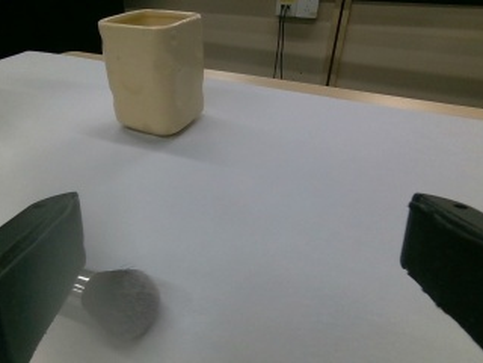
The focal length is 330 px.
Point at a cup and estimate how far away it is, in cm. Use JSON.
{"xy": [151, 38], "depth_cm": 28.2}
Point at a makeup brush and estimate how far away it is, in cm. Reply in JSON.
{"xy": [118, 292], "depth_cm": 15.9}
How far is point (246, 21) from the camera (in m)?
1.470
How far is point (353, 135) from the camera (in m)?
0.345
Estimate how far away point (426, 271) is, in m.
0.085
